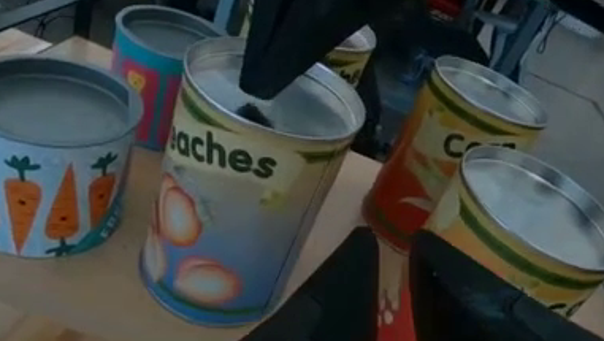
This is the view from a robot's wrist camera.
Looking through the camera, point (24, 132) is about 19 cm away.
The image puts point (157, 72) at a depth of 27 cm.
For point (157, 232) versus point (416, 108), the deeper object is point (416, 108).
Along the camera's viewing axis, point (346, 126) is 18 cm out.
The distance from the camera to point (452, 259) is 9 cm.
